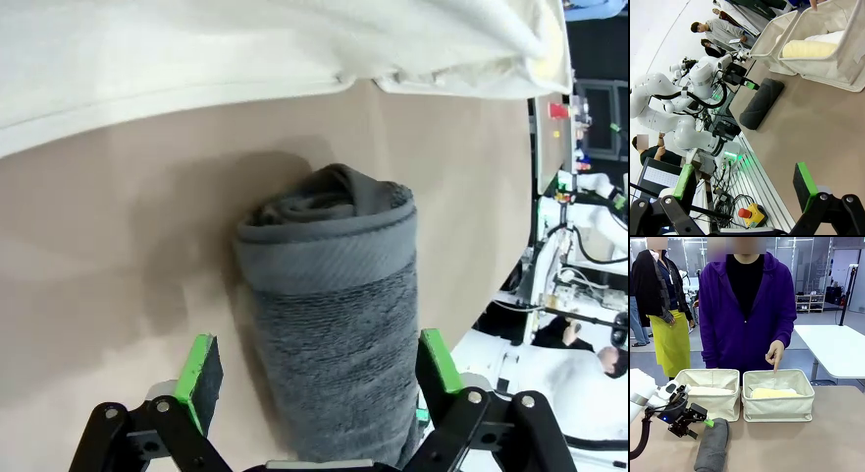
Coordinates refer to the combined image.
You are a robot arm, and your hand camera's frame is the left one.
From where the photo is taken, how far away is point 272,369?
166 millimetres

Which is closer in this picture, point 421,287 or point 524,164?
point 421,287

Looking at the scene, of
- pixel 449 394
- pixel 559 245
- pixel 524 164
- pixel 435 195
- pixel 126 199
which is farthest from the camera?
pixel 559 245

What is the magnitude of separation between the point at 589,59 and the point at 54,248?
455.2 cm

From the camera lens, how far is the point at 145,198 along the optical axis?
0.469ft

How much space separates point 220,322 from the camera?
17.8 cm

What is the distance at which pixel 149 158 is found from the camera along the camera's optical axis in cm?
14.1

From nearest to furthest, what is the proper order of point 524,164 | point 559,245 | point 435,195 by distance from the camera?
point 435,195 → point 524,164 → point 559,245

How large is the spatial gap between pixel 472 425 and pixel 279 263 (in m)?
0.092

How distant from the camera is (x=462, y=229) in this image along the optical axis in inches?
15.35

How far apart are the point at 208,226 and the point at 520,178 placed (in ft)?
2.033

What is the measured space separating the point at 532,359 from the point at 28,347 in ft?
2.490

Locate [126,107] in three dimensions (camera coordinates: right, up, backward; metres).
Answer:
(-0.077, 0.056, -0.127)

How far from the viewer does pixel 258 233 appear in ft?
0.472

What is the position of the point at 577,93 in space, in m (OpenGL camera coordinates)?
(2.967, 1.669, -2.956)

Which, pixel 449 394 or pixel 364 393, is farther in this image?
pixel 364 393

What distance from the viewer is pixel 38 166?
107 millimetres

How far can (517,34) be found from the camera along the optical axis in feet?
0.266

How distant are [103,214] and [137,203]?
16 mm

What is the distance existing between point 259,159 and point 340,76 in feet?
0.251

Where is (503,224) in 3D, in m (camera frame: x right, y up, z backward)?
(0.311, 0.028, -0.525)

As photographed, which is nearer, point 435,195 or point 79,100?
point 79,100

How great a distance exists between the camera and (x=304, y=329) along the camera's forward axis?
0.146 metres
